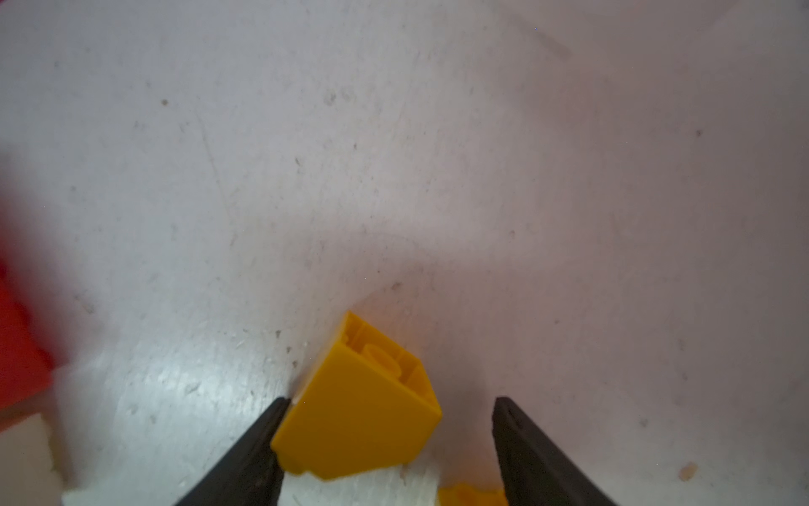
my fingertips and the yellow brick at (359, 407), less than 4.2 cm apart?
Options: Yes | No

Yes

